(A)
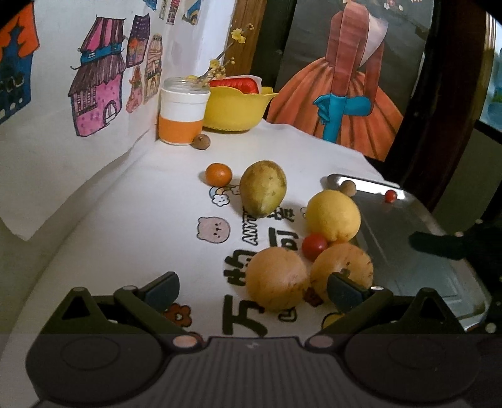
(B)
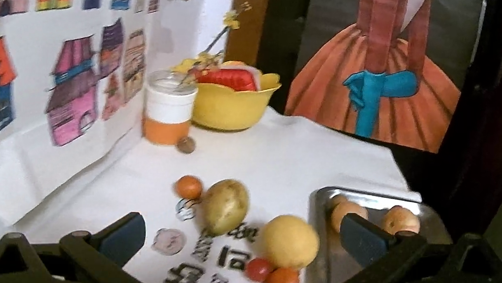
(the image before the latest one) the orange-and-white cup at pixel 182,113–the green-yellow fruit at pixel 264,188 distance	0.209 metres
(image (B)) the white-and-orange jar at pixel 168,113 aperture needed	0.079 metres
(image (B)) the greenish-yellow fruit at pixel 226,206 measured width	0.057 metres
